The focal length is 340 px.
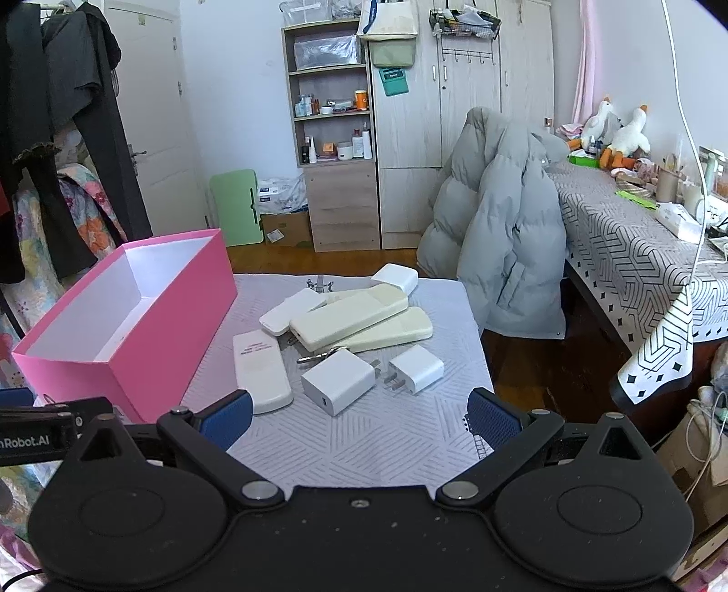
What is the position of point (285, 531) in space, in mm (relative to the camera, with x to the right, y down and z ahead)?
(-12, 35, 47)

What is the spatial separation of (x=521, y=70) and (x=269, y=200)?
6.047 ft

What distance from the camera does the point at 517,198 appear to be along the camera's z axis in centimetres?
73.2

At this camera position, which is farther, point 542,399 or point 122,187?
point 542,399

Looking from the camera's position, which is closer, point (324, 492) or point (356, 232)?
point (324, 492)

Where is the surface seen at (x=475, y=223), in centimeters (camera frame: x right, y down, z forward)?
(28.4, -22.9, 79.4)

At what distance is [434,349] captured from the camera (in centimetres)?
37.9

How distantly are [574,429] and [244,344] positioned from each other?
14.11 inches

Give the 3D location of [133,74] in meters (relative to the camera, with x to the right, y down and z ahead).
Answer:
(-1.307, -1.389, 1.243)

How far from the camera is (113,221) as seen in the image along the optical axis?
0.96m

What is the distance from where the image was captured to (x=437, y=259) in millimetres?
1089

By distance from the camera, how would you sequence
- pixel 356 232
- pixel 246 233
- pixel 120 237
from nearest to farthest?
pixel 120 237 < pixel 356 232 < pixel 246 233

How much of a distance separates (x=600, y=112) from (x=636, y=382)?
1.45m

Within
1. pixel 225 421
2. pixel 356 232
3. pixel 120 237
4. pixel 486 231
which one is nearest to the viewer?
pixel 225 421

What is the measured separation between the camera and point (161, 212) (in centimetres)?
178.1

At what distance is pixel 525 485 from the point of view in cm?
5.4

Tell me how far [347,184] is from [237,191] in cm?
90.7

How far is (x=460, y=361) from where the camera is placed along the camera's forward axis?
1.177 ft

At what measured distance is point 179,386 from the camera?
0.33 meters

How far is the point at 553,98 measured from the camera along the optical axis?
4.978 feet

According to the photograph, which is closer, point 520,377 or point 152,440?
point 152,440

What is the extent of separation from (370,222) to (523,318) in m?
1.43

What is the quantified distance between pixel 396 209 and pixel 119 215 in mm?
1572
